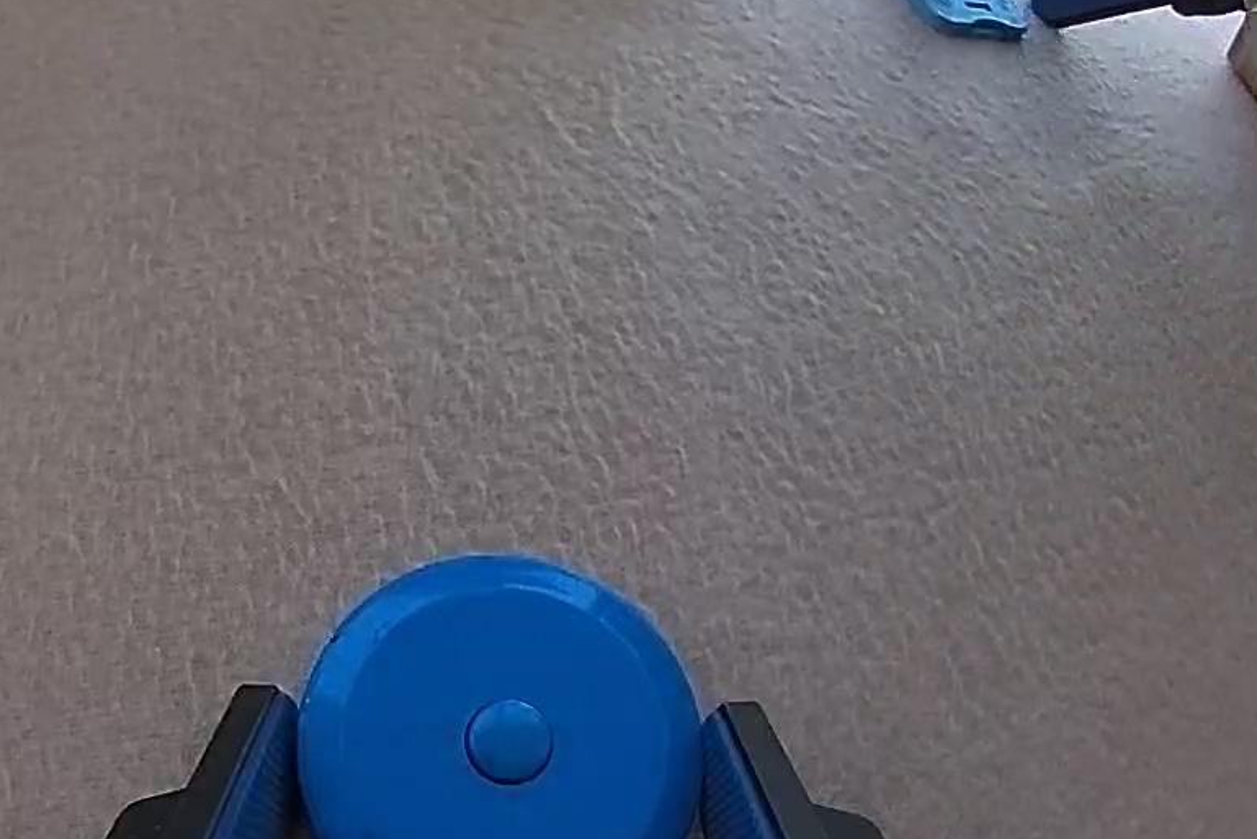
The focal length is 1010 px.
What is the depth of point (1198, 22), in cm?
26.5
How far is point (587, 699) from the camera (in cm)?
11.5
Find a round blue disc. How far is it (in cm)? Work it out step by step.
Pixel: (497, 741)
Endpoints: (298, 753), (700, 753)
Size in pixels = 700 - 298 = 402 px
Real size ≈ 4.7 cm
Distance = focal length · real size / size in pixels = 1010 · 4.7 / 402 = 11.8 cm
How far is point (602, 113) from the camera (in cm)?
18.7
